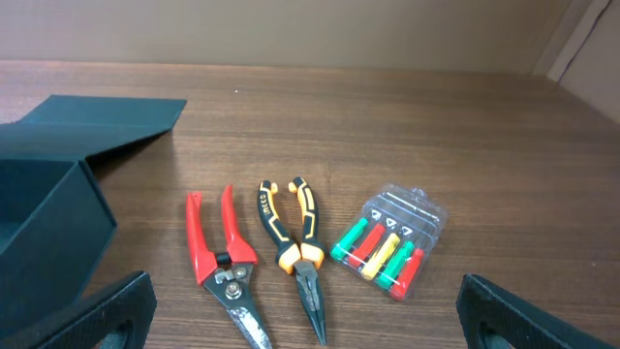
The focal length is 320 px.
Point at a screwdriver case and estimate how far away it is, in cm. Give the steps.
Position in the image: (382, 248)
Edges: (360, 213), (427, 257)
Apparent span = √((427 − 360)² + (257 − 213)²) = 80 px
True span ≈ 7.2 cm
Distance from the camera = focal length × true span / apparent span = 320 × 7.2 / 80 = 28.8 cm
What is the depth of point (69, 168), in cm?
24.1
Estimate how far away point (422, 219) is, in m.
0.30
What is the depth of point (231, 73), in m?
0.55
